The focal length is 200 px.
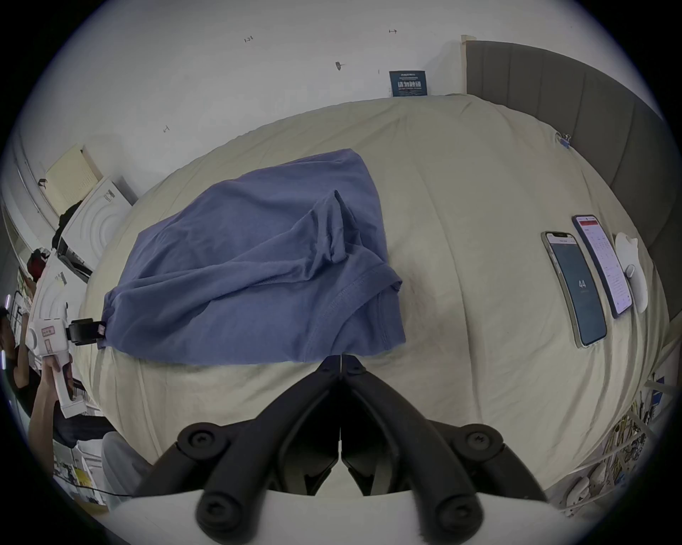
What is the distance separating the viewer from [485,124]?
0.313 m

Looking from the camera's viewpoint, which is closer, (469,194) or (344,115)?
(469,194)

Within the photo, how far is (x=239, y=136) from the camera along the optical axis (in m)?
0.741

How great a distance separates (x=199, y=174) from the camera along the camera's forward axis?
52.0cm

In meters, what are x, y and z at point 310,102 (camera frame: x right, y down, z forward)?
(-0.144, -0.814, 0.733)

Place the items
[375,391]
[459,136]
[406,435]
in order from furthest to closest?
1. [459,136]
2. [375,391]
3. [406,435]

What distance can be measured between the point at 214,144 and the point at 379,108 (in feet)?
2.794

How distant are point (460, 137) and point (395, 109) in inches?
10.79

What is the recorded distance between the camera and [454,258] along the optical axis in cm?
18.5

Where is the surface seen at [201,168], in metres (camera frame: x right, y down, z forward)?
(-0.512, -0.383, 0.561)

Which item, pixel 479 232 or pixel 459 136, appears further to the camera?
pixel 459 136

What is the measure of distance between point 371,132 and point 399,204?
24.8 centimetres

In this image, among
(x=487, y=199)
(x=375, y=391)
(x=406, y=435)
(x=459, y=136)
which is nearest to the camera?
(x=406, y=435)

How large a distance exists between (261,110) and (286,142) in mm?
574

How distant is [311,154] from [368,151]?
0.372ft

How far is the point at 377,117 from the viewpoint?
1.377 ft

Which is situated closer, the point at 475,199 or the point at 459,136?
the point at 475,199

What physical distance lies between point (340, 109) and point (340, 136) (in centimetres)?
35.2

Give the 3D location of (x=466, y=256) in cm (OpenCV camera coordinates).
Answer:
(12.9, -1.7, 18.1)

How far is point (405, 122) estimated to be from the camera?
370mm

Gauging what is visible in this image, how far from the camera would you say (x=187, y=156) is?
77.9 centimetres

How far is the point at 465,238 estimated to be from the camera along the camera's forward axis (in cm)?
18.9

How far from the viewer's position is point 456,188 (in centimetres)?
22.6
